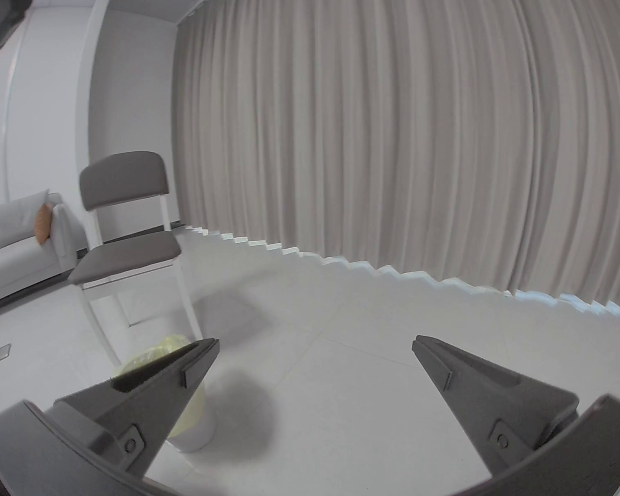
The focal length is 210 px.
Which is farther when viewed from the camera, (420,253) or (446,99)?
(420,253)

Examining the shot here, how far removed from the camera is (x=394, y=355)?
717 millimetres

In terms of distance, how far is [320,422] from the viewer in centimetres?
51.1

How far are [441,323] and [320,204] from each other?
1040mm

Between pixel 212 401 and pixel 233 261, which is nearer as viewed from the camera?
pixel 212 401

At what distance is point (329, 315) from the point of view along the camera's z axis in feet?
3.19

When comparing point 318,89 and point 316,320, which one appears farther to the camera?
point 318,89

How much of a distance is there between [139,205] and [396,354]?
298.0cm

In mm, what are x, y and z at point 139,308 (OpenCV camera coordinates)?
(-958, 351, 972)

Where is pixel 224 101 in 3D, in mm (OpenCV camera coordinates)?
(-826, -1380, 1659)

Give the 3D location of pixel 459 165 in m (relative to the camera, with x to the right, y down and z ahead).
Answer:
(0.789, -0.423, 0.915)

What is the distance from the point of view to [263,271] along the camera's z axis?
4.675 feet

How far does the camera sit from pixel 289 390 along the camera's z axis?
61.4cm

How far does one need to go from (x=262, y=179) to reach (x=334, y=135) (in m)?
0.70

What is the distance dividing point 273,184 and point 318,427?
1599 millimetres

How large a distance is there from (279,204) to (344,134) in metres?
0.72

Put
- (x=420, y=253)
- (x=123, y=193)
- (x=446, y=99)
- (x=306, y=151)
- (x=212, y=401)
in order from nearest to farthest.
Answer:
(x=212, y=401) < (x=123, y=193) < (x=446, y=99) < (x=420, y=253) < (x=306, y=151)

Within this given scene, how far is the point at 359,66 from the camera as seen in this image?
3.330 feet

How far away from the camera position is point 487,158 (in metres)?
0.82

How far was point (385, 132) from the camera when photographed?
1065mm

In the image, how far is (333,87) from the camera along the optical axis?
45.61 inches

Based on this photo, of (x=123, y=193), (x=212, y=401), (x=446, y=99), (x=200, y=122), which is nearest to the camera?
(x=212, y=401)

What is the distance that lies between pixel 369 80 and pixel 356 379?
59.86 inches
